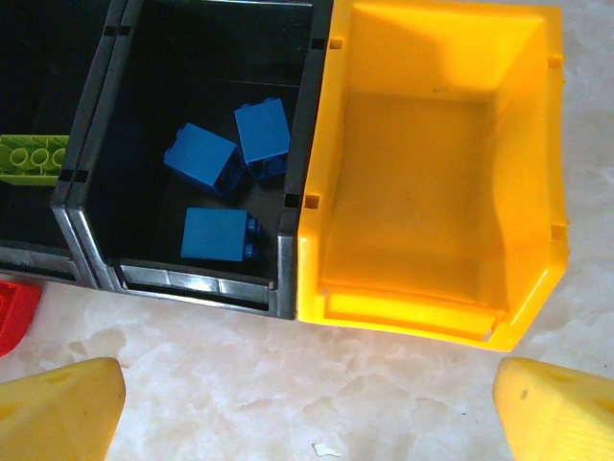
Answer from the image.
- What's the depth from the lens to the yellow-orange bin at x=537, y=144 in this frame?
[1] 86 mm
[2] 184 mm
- 2
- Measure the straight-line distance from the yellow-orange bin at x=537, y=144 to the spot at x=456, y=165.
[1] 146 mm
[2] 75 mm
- 2
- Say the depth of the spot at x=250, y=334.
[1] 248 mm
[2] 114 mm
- 1
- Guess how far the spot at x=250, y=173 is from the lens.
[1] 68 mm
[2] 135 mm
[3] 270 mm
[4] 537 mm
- 3
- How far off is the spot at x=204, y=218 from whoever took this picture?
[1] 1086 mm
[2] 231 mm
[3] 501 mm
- 2
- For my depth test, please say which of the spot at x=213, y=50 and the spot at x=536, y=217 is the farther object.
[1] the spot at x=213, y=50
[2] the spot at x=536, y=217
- 1
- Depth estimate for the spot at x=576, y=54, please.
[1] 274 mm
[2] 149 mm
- 1
